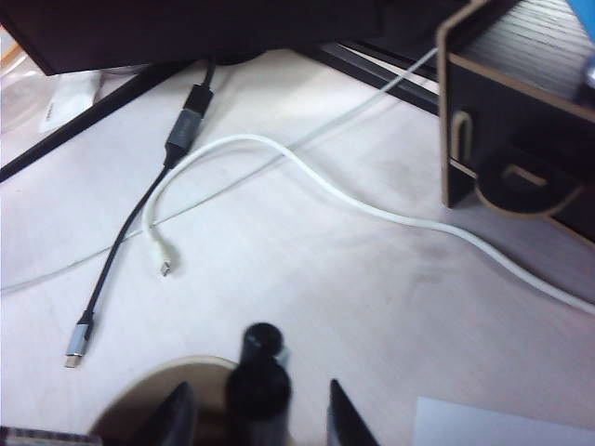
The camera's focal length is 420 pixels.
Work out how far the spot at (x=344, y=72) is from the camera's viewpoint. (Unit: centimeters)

Depth: 39.0 centimeters.

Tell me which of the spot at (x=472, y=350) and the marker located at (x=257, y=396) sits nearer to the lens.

The marker located at (x=257, y=396), by the look of it.

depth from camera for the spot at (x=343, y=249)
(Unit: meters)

It's roughly 0.271 meters from the lens.

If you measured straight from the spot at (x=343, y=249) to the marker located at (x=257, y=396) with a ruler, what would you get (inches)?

approx 7.2 inches

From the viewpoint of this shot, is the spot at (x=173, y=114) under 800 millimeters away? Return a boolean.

true

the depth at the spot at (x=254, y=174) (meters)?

Close to 0.339 meters.

